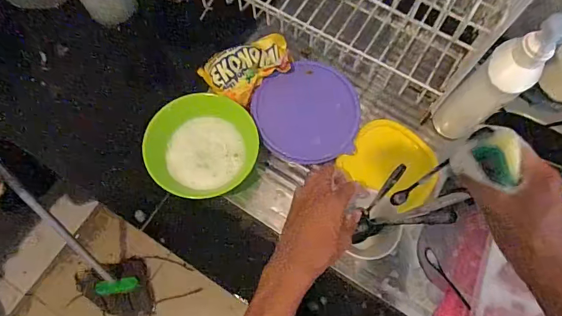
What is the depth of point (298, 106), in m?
0.577
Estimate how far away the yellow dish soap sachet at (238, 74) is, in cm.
59.9
